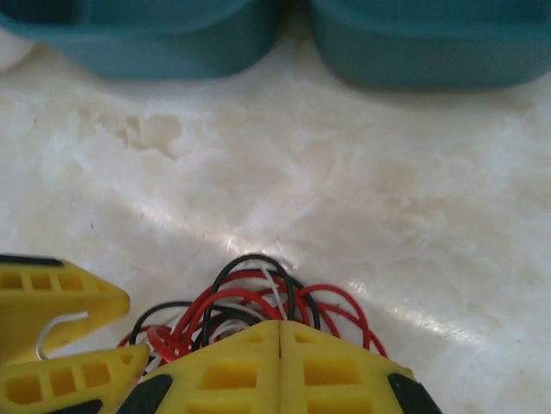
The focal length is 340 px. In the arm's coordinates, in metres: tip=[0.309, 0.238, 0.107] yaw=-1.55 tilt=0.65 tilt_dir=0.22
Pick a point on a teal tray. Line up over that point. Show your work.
Teal tray: at (129, 39)
Spot straight below the gripper: (301, 308)
Offset right in the image: about -0.072 m
Offset up in the image: about 0.123 m
Image right, in the arm's axes = (cos(yaw), sin(yaw)) = (cos(-1.55), sin(-1.55)) = (0.021, -1.000)
Image up, in the arm's axes = (-sin(yaw), cos(yaw)) = (1.000, 0.021)
Move = offset right * image right + offset up * image up = -0.072 * (0.021, -1.000) + 0.123 * (1.000, 0.021) = (0.121, 0.075) m
Target = tip + move = (0.309, 0.238) + (0.121, 0.075) = (0.430, 0.313) m
Distance to move = sqrt(0.121^2 + 0.075^2) = 0.142 m
Lined up before the move (within 0.02 m)? 0.142 >= 0.02, so no
